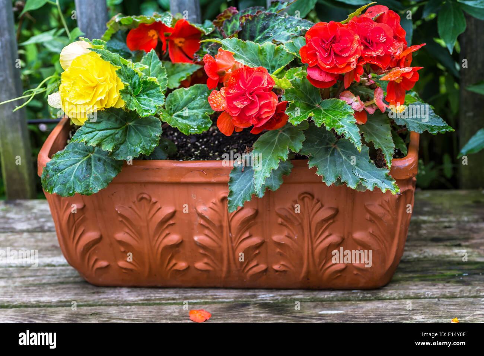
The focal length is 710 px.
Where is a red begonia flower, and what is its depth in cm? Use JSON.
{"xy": [245, 99], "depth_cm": 84.7}
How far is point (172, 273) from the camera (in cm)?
97.8
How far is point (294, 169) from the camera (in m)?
0.896
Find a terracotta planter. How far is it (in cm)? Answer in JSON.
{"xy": [218, 238], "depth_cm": 94.0}
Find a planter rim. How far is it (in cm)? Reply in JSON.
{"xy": [203, 167], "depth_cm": 90.7}
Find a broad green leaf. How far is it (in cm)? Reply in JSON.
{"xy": [343, 161], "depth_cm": 85.9}
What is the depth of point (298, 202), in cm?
91.3
